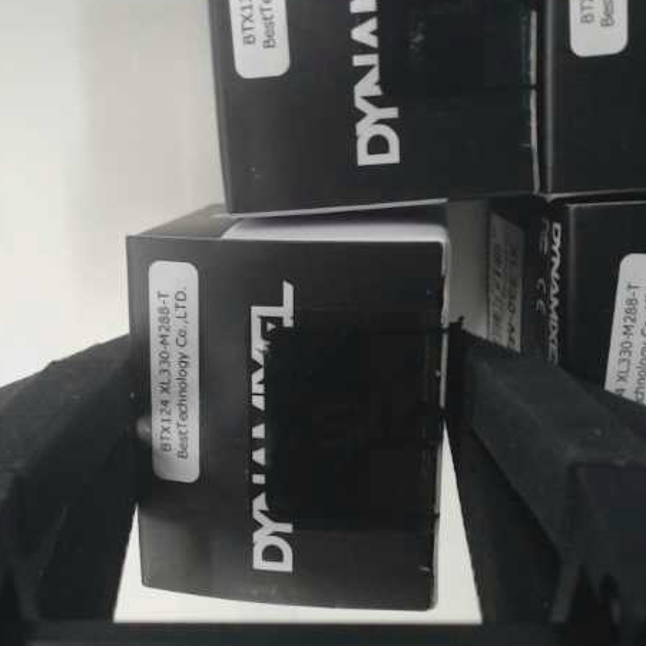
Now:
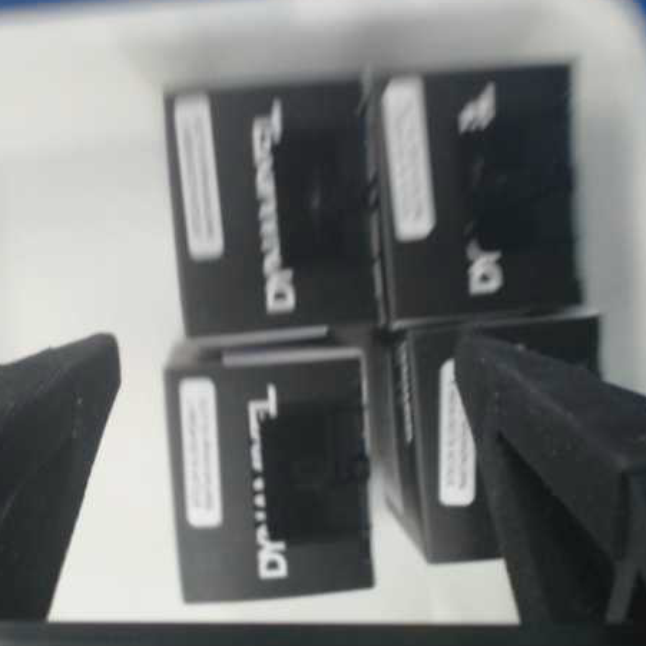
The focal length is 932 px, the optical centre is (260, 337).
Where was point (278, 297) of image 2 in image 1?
[375, 148]
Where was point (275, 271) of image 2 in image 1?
[372, 107]
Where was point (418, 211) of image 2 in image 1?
[610, 10]
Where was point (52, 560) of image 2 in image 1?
on the gripper
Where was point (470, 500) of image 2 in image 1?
hidden
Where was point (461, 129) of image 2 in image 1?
out of view
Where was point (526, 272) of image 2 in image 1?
out of view
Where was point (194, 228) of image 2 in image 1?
[243, 32]
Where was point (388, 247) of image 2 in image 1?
[551, 70]
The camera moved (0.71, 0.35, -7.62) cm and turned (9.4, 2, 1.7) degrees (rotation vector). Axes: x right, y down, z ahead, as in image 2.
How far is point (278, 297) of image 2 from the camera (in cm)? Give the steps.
Same point in image 1: (375, 148)
Lens distortion: small
Corrected for the turn = (375, 148) rotated by (-9.4, -2, -1.7) degrees = (337, 301)
Shift in x = 337 - 278 = 59 px
Pixels from centre = 337 - 260 = 77 px
Depth = (focal length × move right - pixels from centre × move ahead) / shift = (932 × 0.71 - 77 × (-7.62)) / 59 = (661.72 - (-586.74)) / 59 = 1248.46 / 59 = 21.2 cm
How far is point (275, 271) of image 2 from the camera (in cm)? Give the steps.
Same point in image 1: (372, 107)
Lens distortion: small
Corrected for the turn = (372, 107) rotated by (-9.4, -2, -1.7) degrees = (332, 262)
Shift in x = 332 - 275 = 57 px
Pixels from centre = 332 - 260 = 72 px
Depth = (focal length × move right - pixels from centre × move ahead) / shift = (932 × 0.71 - 72 × (-7.62)) / 57 = (661.72 - (-548.64)) / 57 = 1210.36 / 57 = 21.2 cm
